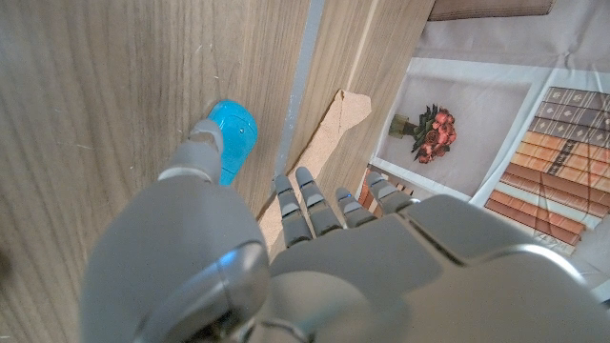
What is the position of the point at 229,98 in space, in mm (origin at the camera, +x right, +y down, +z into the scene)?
(-65, -66, 195)

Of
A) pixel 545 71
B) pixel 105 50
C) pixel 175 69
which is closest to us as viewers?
pixel 105 50

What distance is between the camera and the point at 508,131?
1.033 feet

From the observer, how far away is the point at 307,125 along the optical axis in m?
0.283

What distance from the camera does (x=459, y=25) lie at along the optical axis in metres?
0.339

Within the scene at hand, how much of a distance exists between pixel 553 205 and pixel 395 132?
0.787 feet

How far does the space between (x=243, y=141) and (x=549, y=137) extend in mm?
401

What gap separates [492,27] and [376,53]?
0.171 m

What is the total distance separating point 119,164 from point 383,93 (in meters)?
0.386

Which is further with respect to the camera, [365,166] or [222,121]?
[365,166]

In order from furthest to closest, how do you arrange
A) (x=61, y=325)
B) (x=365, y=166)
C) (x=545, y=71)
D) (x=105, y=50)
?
(x=365, y=166) → (x=545, y=71) → (x=61, y=325) → (x=105, y=50)

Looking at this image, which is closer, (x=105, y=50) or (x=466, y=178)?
(x=105, y=50)

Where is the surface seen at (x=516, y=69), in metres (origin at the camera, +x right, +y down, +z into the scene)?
(0.306, -0.140, 0.301)

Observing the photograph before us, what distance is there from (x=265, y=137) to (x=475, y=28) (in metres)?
0.361

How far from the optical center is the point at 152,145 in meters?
0.170

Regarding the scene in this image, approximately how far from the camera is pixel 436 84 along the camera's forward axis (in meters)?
0.372

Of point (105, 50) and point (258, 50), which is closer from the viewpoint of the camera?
point (105, 50)

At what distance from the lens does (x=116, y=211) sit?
17.4cm

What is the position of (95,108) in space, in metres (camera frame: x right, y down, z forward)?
(-0.133, -0.041, 0.138)

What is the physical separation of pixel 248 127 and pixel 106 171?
111 millimetres

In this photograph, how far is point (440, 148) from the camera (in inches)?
14.93

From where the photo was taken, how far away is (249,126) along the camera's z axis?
202 millimetres

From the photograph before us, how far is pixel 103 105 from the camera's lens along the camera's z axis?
0.140 meters
